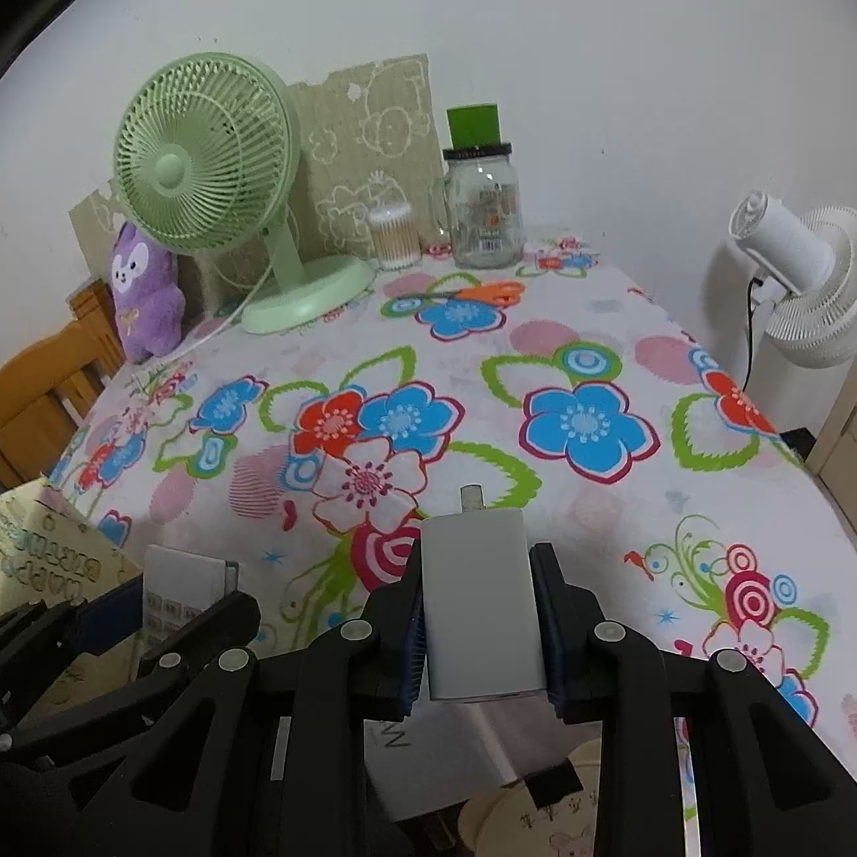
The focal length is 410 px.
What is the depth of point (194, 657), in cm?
8.3
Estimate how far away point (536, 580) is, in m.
0.095
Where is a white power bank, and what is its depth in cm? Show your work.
Pixel: (479, 605)
Edges: (424, 611), (534, 598)
Size in the image = sqrt((534 - 424)**2 + (611 - 598)**2) = 111 px
Real size ~ 2.5 cm
Distance = focal length * real size / size in the image = 410 * 2.5 / 111 = 9.2 cm
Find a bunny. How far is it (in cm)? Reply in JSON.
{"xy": [149, 302], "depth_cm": 37.1}
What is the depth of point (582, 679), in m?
0.067
